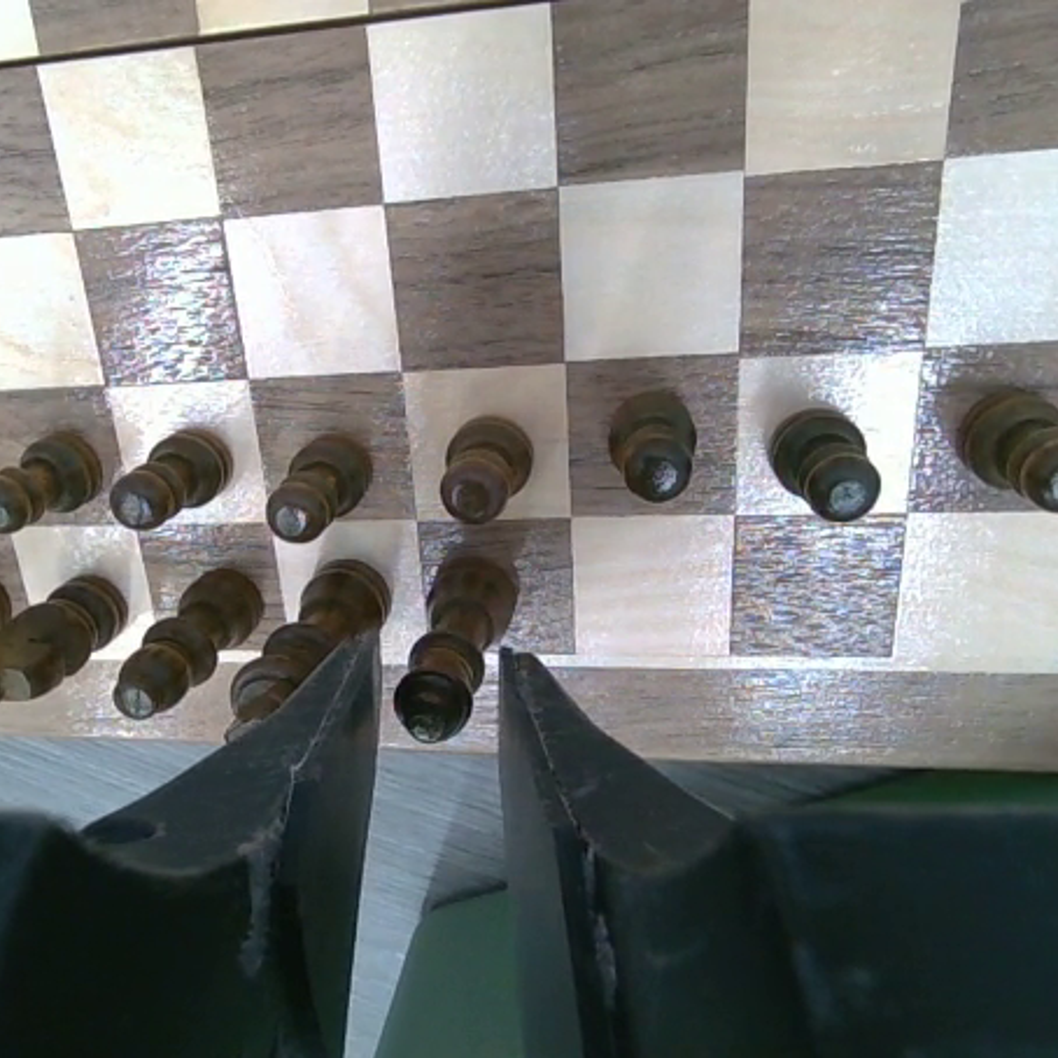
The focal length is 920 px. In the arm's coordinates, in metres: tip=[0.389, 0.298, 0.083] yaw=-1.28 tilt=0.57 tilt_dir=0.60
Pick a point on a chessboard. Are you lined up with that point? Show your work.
Chessboard: pixel (392, 231)
Where the gripper would land: (433, 668)
Gap right in the image ≈ -0.014 m
Gap up in the image ≈ 0.067 m
Image right, in the arm's axes = (cos(yaw), sin(yaw)) = (cos(-1.28), sin(-1.28)) = (0.287, -0.958)
Image up, in the arm's axes = (-sin(yaw), cos(yaw)) = (0.958, 0.287)
Move = gap right · image right + gap up · image up = -0.014 · (0.287, -0.958) + 0.067 · (0.958, 0.287) = (0.060, 0.033) m
New position = tip + move = (0.389, 0.298) + (0.060, 0.033) = (0.449, 0.331) m
Length of the move = √(0.060² + 0.033²) = 0.068 m
Lined up (within 0.02 m)? 0.068 ≥ 0.02, so no
